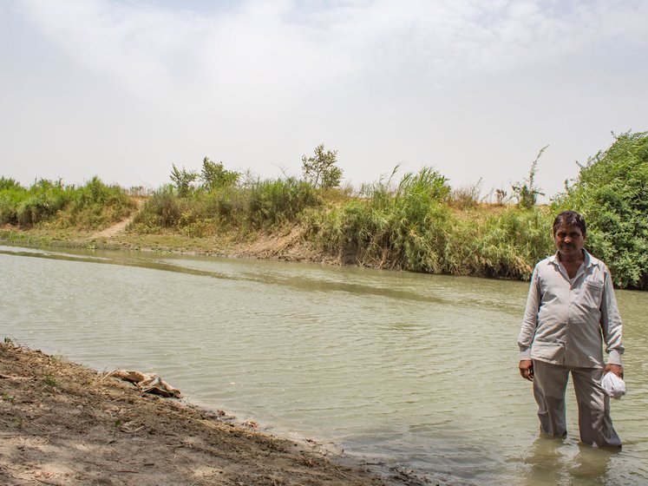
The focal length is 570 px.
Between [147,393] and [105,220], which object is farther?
[105,220]

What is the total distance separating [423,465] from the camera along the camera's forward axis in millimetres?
4205

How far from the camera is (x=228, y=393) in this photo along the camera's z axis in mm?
5775

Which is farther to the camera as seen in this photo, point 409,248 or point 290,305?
point 409,248

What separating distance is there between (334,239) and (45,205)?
23.2m

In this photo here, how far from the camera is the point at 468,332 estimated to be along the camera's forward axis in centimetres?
1002

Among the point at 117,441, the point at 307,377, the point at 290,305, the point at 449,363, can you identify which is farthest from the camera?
the point at 290,305

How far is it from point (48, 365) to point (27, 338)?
231 cm

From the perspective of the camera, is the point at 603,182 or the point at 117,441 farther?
the point at 603,182

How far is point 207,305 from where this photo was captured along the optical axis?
37.6 feet

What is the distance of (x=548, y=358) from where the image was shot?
4.58 metres

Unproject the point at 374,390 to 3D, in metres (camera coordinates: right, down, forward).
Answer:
(0.54, 1.58, 6.13)

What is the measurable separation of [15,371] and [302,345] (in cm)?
400

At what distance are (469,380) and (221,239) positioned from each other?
25433 millimetres

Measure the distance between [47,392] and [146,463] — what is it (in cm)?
156

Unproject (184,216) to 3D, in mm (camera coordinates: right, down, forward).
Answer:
(-8224, -1558, 33701)

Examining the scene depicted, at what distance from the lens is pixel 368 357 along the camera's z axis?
7747mm

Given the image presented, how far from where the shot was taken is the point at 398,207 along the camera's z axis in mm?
25586

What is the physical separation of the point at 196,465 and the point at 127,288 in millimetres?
10393

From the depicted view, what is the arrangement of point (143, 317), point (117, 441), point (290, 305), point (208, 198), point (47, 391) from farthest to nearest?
point (208, 198)
point (290, 305)
point (143, 317)
point (47, 391)
point (117, 441)

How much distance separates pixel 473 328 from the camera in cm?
1049

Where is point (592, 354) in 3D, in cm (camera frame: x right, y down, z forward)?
(211, 87, 449)

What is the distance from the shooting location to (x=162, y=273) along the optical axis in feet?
56.3
